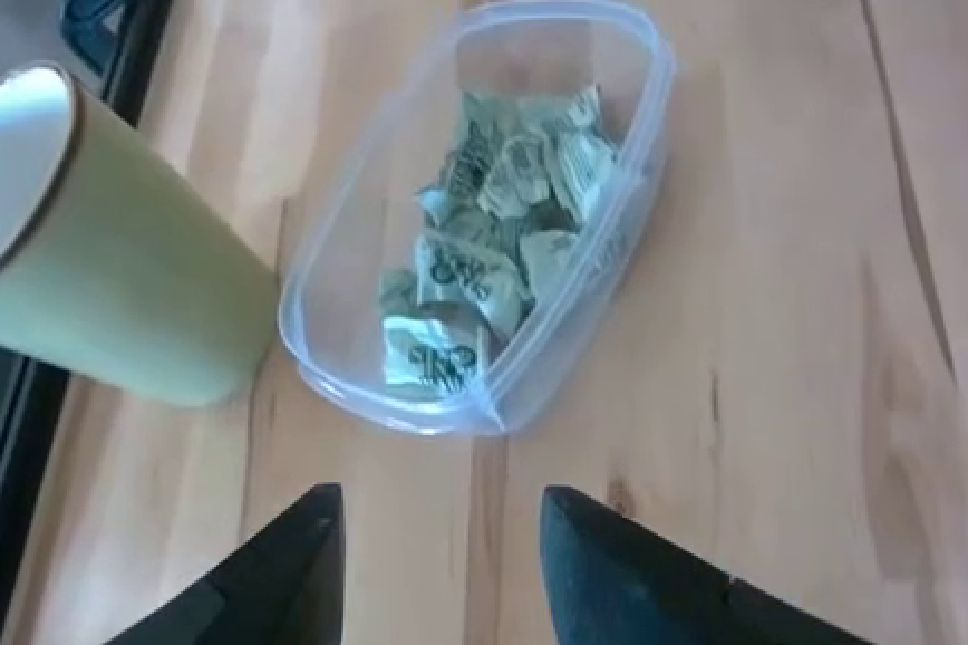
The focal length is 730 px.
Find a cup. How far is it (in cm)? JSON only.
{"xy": [63, 251], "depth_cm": 21.9}
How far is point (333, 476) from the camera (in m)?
0.266
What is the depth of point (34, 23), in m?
2.766
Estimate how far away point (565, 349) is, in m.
0.229
